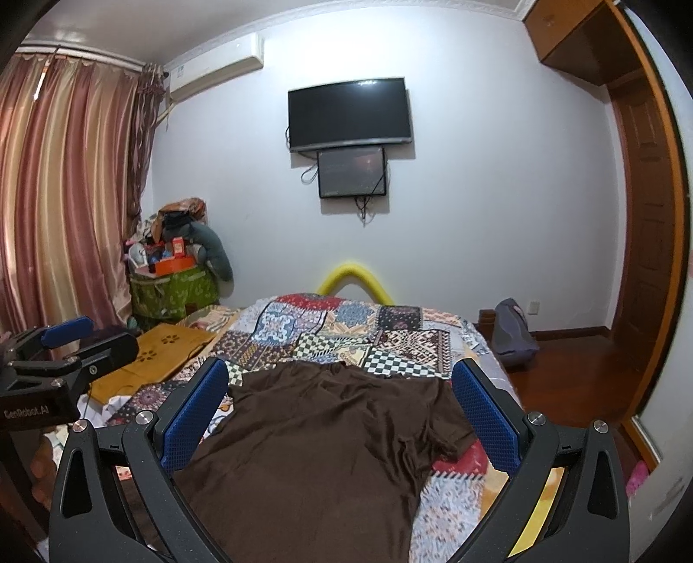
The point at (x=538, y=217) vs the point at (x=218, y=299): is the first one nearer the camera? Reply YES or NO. YES
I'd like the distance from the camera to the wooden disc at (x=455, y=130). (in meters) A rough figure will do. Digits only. can't see any wooden disc
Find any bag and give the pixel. (x=516, y=334)
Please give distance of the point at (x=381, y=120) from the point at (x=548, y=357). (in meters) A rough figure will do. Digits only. 1.8
